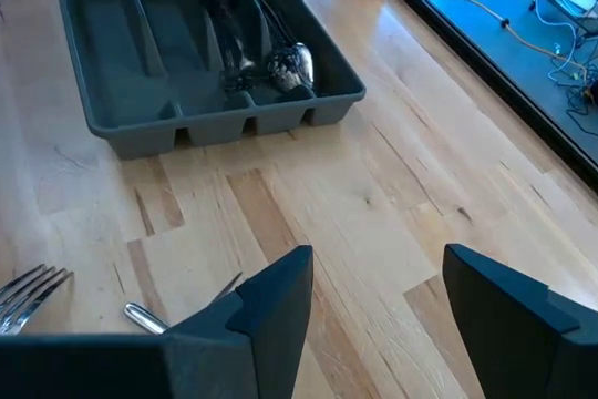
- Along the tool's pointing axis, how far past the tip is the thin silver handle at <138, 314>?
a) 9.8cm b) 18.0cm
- a)
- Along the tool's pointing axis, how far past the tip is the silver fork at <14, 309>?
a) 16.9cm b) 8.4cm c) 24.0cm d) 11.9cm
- b)
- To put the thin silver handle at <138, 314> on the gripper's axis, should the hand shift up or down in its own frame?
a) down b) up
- a)
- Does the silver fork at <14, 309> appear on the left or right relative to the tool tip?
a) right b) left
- b)
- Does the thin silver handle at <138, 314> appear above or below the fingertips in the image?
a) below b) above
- a)
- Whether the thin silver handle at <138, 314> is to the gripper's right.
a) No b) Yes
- a)
